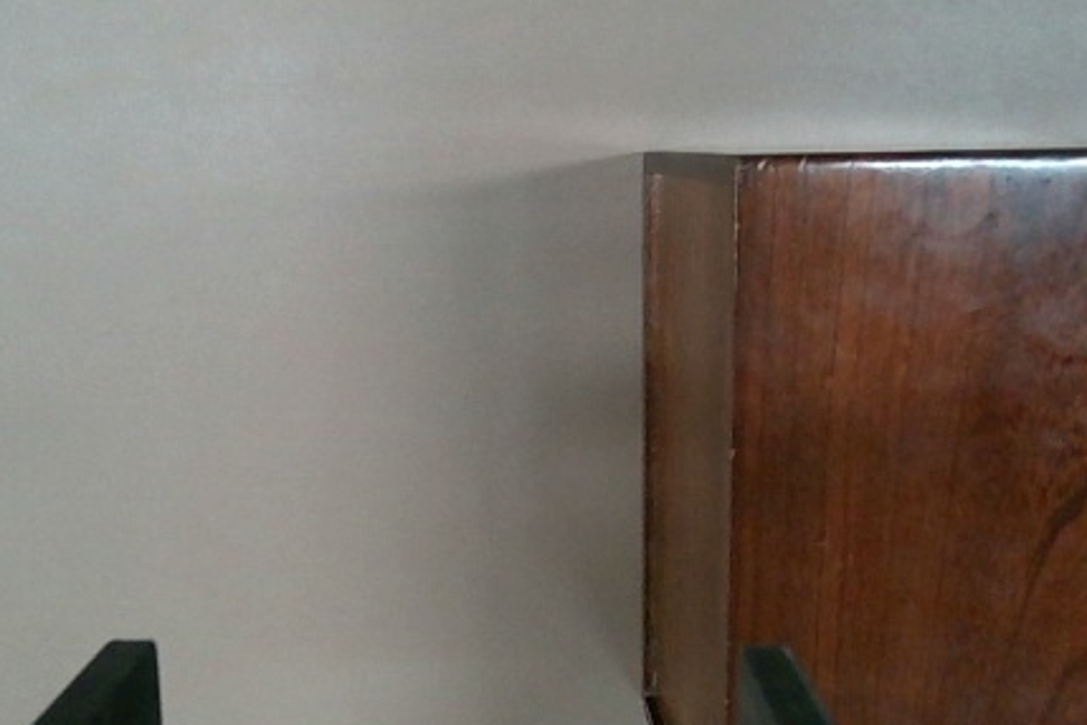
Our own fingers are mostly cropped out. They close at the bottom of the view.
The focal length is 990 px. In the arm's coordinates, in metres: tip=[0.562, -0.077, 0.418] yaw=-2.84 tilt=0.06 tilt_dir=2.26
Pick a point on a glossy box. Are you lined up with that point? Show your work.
Glossy box: pixel (984, 495)
Where the gripper would land: (477, 328)
Error right in the picture ≈ 0.203 m
Error up in the picture ≈ -0.040 m
Picture right, in the arm's axes = (cos(yaw), sin(yaw)) = (cos(-2.84), sin(-2.84)) = (-0.955, -0.297)
Picture up, in the arm's axes = (-sin(yaw), cos(yaw)) = (0.297, -0.955)
Move = error right × picture right + error up × picture up = 0.203 × (-0.955, -0.297) + (-0.040) × (0.297, -0.955) = (-0.206, -0.022) m
New position = tip + move = (0.562, -0.077) + (-0.206, -0.022) = (0.356, -0.099) m
Length of the move = √((-0.206)² + (-0.022)²) = 0.207 m
Lined up (within 0.02 m)? 0.207 ≥ 0.02, so no
